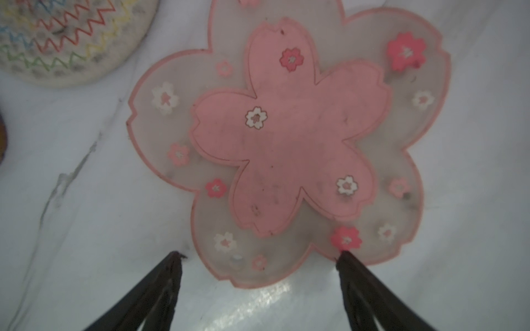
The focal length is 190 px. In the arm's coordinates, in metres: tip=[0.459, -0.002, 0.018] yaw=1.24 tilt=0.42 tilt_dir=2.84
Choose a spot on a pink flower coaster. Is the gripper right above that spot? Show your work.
Pink flower coaster: pixel (286, 123)
Spot straight below the gripper: (256, 255)
Offset right in the picture ≈ 0.016 m
Offset up in the picture ≈ 0.066 m
Picture right, in the arm's axes = (cos(yaw), sin(yaw)) = (cos(1.24), sin(1.24)) = (0.325, 0.946)
Picture up, in the arm's axes = (-sin(yaw), cos(yaw)) = (-0.946, 0.325)
Move = offset right × picture right + offset up × picture up = 0.016 × (0.325, 0.946) + 0.066 × (-0.946, 0.325) = (-0.057, 0.037) m
New position = tip + move = (0.459, -0.002) + (-0.057, 0.037) = (0.402, 0.035) m
Distance to move = √((-0.057)² + 0.037²) = 0.068 m
Lined up (within 0.02 m)? 0.068 ≥ 0.02, so no
